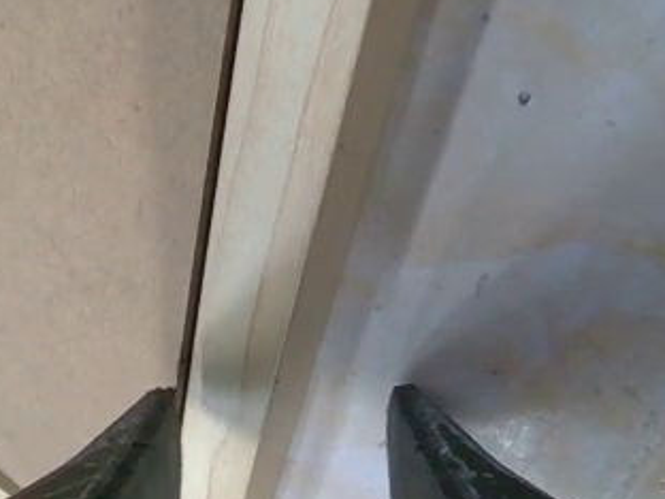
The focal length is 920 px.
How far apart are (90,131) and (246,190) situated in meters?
0.039

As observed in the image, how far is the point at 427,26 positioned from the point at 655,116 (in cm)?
2.8

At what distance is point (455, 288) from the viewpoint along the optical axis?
13.1cm

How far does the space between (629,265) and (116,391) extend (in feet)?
0.406

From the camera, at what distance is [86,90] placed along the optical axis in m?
0.151

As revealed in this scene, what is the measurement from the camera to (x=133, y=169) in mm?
156

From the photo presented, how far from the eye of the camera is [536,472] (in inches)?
5.59

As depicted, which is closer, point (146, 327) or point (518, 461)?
point (518, 461)

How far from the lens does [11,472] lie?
0.259 meters

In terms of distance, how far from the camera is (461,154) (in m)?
0.118

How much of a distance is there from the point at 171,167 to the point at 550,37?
0.069m

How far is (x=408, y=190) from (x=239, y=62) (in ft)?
0.092

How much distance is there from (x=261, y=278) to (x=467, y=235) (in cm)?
3.4

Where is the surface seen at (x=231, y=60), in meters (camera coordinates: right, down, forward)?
(-0.014, -0.026, 0.130)

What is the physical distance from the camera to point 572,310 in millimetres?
122

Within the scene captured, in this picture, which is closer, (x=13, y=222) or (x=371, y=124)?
(x=371, y=124)

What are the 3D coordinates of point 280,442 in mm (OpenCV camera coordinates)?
(-10, 36, 169)

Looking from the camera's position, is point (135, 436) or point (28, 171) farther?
point (28, 171)

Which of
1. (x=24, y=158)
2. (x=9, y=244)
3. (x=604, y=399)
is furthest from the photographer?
(x=9, y=244)

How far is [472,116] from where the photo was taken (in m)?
0.114

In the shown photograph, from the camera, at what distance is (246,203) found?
0.440 feet

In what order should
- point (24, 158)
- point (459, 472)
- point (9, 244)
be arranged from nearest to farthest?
1. point (459, 472)
2. point (24, 158)
3. point (9, 244)

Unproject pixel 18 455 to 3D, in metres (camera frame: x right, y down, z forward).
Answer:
(-0.086, 0.056, 0.249)
